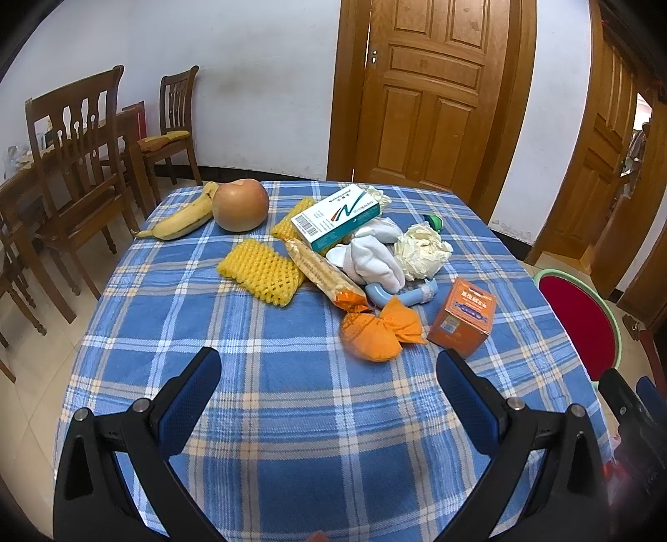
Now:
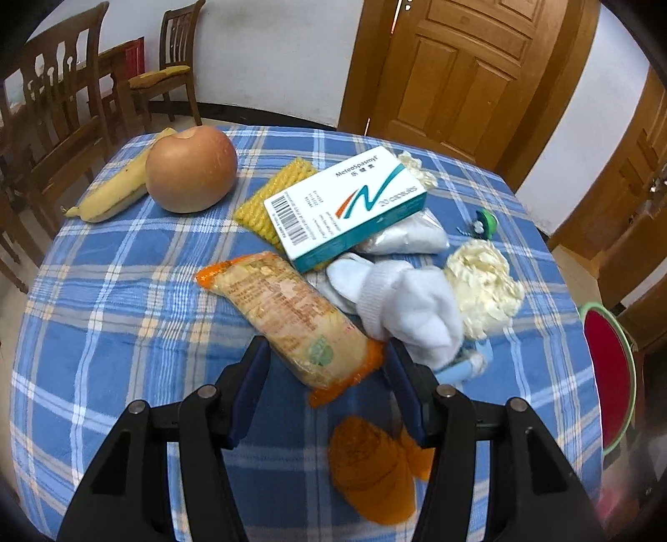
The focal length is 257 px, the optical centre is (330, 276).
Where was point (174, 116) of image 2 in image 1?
[176, 179]
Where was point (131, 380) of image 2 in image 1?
[213, 315]
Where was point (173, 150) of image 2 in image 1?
[235, 191]
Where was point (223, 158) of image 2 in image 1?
[264, 197]
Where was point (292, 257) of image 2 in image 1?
[310, 242]
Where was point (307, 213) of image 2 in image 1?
[315, 221]
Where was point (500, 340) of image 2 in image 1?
[448, 282]
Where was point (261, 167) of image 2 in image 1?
[281, 206]
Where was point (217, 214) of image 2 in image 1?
[259, 232]
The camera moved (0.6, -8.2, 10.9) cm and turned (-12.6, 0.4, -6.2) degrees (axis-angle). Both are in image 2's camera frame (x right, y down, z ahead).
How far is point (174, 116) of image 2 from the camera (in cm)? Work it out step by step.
Match in image 1: (176, 179)
Lens distortion: too large to triangulate
Depth by eye ≈ 139.0 cm
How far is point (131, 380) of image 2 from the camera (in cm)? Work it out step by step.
Match in image 1: (213, 315)
Lens distortion: too large to triangulate
Depth by eye ≈ 10.4 cm
